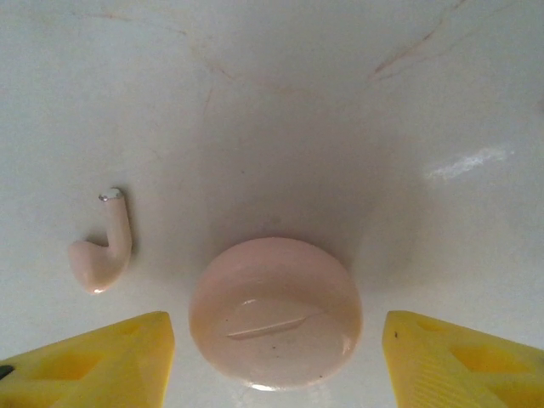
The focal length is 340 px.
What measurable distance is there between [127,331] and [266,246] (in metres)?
0.040

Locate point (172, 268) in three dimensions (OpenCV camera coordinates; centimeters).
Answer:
(-3.1, 2.0, 10.6)

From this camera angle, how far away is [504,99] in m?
0.078

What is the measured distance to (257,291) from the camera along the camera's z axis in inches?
3.41

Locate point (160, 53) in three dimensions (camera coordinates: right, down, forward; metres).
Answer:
(-0.026, -0.035, 0.078)

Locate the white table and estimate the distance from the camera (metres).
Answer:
(340, 102), 0.080 metres

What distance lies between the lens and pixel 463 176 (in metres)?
0.087

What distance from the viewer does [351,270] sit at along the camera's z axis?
0.334ft

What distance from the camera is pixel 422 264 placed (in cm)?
9.9

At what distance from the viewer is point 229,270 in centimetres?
9.0

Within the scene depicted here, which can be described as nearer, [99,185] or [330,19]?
[330,19]

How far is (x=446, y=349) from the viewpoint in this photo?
66 mm

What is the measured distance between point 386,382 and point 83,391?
4.16 inches

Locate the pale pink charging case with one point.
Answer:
(276, 314)

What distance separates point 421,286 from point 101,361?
0.291ft

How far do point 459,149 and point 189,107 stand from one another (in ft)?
0.224

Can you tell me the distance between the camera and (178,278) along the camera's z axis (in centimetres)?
10.7

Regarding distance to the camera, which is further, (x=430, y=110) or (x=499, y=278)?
(x=499, y=278)
